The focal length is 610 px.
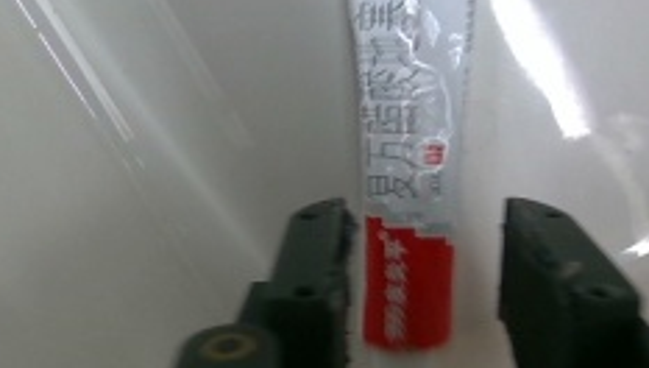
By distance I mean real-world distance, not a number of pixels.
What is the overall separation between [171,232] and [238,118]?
0.111 ft

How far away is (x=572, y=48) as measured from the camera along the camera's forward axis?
134 millimetres

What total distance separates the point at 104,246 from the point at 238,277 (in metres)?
0.034

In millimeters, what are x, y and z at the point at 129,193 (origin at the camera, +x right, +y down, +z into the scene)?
(-46, 3, 150)

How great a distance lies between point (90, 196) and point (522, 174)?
104 millimetres

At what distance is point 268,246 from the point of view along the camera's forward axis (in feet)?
0.499

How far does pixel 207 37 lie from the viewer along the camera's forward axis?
0.139 meters

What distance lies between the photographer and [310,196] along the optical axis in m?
0.148

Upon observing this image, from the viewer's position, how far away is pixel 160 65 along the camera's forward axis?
14.1cm

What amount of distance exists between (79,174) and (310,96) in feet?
0.191

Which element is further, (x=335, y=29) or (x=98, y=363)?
(x=98, y=363)

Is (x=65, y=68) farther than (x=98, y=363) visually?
No

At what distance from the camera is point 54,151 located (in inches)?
5.81

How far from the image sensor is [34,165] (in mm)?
149

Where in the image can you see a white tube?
[413, 135]

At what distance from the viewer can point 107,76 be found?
0.143 m

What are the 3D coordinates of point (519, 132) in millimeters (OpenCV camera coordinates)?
(46, -12, 140)
